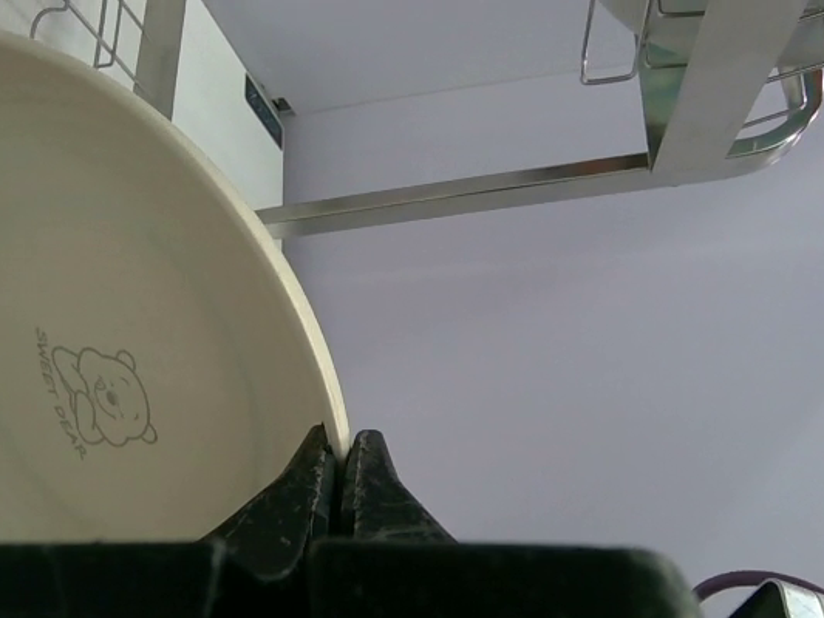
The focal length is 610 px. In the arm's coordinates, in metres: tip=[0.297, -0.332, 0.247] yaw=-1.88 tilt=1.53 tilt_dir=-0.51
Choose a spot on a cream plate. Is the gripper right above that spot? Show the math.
Cream plate: at (74, 305)
Where the gripper would land: (280, 446)
Error right in the image ~ -0.015 m
Error up in the image ~ 0.041 m
Image right, in the arm's axes = (cos(yaw), sin(yaw)) = (cos(-1.88), sin(-1.88)) = (-0.304, -0.953)
Image up, in the arm's axes = (-sin(yaw), cos(yaw)) = (0.953, -0.304)
Move = error right * image right + error up * image up = -0.015 * (-0.304, -0.953) + 0.041 * (0.953, -0.304) = (0.044, 0.002) m
Goal = tip + move = (0.297, -0.332) + (0.044, 0.002) = (0.341, -0.330) m
Distance to move = sqrt(0.044**2 + 0.002**2) = 0.044 m
Lined up (within 0.02 m)? 0.044 >= 0.02, so no
